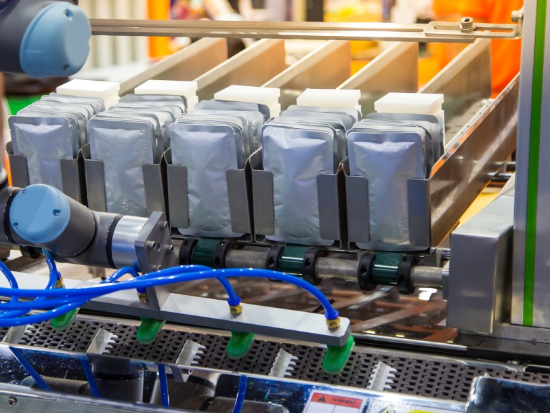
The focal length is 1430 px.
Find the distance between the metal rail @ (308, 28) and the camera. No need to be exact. About 221 cm.
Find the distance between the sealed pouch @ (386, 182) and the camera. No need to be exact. About 181 cm.
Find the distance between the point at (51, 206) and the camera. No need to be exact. About 165 cm.
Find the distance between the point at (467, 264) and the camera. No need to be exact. About 176 cm.
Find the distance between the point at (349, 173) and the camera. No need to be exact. About 184 cm.
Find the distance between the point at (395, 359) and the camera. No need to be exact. About 179 cm.
